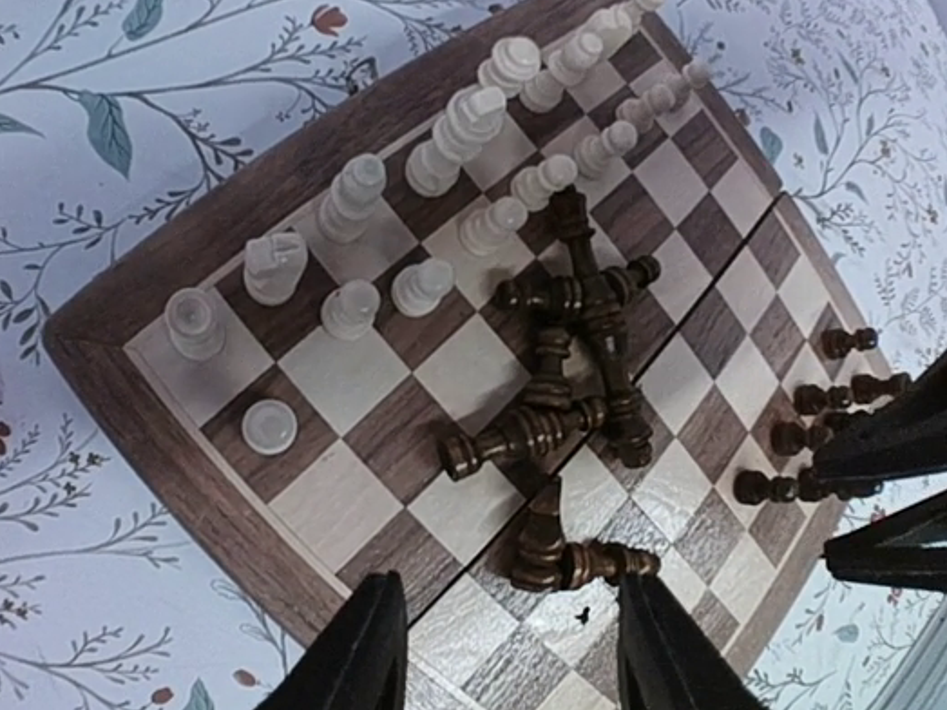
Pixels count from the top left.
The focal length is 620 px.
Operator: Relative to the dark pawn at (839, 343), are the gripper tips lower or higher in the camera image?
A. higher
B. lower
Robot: B
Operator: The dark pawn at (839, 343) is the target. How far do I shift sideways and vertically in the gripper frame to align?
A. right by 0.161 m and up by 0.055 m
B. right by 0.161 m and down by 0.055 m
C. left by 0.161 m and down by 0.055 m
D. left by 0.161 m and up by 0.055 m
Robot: B
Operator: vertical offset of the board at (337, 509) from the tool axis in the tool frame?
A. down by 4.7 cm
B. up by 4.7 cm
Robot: A
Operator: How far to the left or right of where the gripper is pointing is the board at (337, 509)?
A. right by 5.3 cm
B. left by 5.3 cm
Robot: B
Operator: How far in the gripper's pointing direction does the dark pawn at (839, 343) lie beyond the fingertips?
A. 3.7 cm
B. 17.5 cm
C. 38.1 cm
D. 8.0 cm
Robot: B
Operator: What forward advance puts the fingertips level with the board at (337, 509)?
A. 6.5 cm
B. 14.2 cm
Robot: A
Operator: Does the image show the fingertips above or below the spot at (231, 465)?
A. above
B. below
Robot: B
